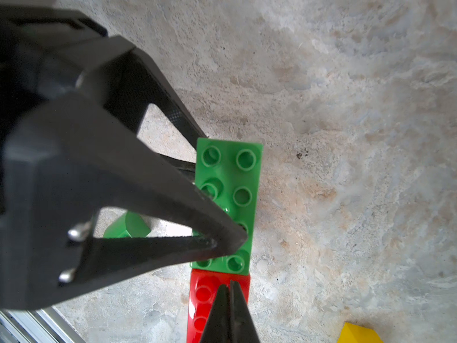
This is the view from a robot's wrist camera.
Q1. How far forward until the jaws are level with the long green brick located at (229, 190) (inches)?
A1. 0.8 inches

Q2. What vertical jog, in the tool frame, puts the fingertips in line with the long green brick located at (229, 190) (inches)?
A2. up: 1.6 inches

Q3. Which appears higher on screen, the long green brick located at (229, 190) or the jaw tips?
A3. the long green brick located at (229, 190)

